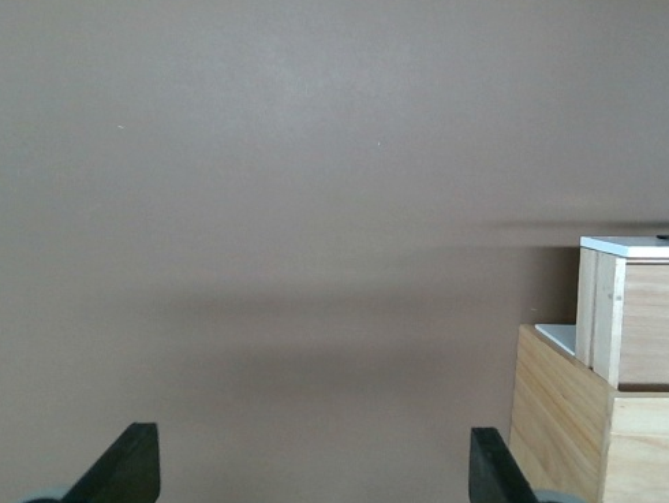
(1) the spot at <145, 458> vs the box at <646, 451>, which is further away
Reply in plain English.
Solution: Looking at the spot at <145, 458> and the box at <646, 451>, the one further back is the box at <646, 451>.
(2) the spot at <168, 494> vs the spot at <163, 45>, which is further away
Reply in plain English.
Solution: Looking at the spot at <168, 494> and the spot at <163, 45>, the one further back is the spot at <168, 494>.
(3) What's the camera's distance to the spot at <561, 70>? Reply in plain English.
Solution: The distance from the camera to the spot at <561, 70> is 575 mm.
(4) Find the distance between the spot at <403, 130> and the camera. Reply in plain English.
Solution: From the viewpoint of this photo, the spot at <403, 130> is 578 mm away.
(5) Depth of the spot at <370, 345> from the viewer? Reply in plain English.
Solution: As far as I can tell, the spot at <370, 345> is 618 mm from the camera.
